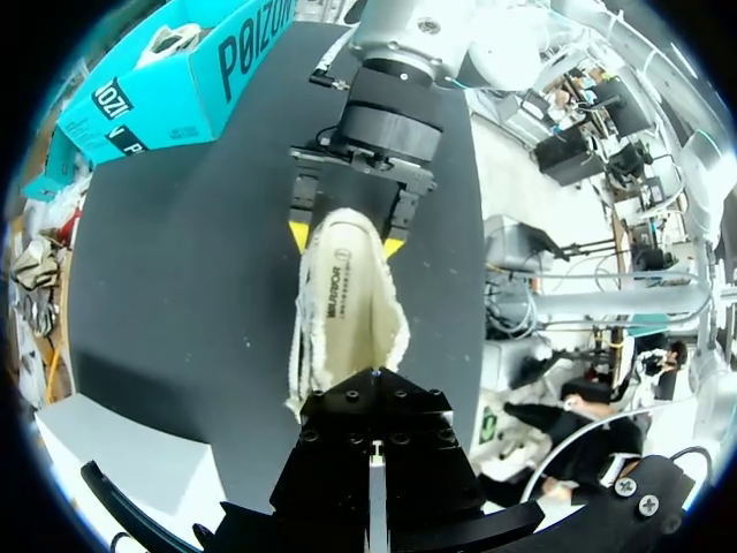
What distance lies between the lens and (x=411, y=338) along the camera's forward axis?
0.302 m

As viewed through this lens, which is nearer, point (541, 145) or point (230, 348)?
point (230, 348)

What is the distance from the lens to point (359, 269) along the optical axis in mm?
247

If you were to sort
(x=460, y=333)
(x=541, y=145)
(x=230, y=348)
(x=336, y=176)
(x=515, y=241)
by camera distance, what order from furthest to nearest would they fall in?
(x=541, y=145) > (x=515, y=241) > (x=460, y=333) > (x=336, y=176) > (x=230, y=348)

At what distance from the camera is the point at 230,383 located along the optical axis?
0.222m

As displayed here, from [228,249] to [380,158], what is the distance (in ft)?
0.614

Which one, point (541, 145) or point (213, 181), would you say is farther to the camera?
point (541, 145)

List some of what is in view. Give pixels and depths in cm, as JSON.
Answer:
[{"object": "shoe", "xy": [347, 300], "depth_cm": 24.1}]

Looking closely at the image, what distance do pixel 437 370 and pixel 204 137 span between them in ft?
1.453

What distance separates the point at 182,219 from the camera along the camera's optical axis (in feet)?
0.701

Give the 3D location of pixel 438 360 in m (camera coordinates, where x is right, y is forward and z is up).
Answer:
(0.086, 0.313, -0.105)

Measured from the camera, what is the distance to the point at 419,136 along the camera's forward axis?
0.133m

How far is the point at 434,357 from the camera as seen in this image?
311 mm

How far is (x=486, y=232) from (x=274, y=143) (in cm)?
96.9

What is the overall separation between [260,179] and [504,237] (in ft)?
3.322

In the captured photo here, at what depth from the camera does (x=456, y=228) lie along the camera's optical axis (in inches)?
13.51

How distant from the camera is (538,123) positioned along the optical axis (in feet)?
4.158

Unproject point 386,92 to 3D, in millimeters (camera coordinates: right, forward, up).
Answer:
(7, 124, 124)
